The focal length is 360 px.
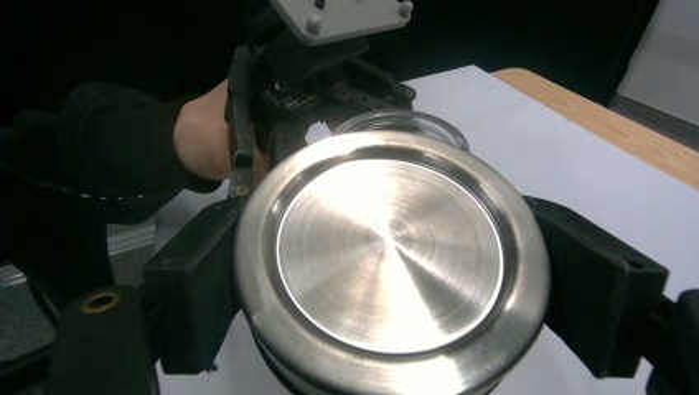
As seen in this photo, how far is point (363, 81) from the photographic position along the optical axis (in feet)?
0.702

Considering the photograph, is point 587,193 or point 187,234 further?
point 587,193

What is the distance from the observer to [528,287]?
69 millimetres

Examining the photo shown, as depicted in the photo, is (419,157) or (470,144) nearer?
(419,157)

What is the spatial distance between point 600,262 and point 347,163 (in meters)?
0.055

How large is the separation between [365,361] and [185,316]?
3.2 centimetres

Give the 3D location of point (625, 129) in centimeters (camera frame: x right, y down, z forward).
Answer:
(36.1, -8.9, 46.3)

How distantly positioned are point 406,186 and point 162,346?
0.058 meters

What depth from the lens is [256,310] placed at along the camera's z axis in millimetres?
66

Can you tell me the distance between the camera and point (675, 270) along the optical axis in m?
0.279

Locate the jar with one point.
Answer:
[404,124]

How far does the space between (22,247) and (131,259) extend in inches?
41.10

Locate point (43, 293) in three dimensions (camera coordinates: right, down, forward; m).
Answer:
(-0.379, 0.120, 0.442)

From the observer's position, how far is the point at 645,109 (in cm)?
158.5

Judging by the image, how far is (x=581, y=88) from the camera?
143.4 cm

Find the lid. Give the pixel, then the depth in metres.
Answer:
(388, 255), 0.074 metres

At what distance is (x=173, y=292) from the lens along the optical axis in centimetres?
6.2

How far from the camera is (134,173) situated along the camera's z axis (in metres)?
0.245

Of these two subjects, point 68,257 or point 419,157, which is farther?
point 68,257
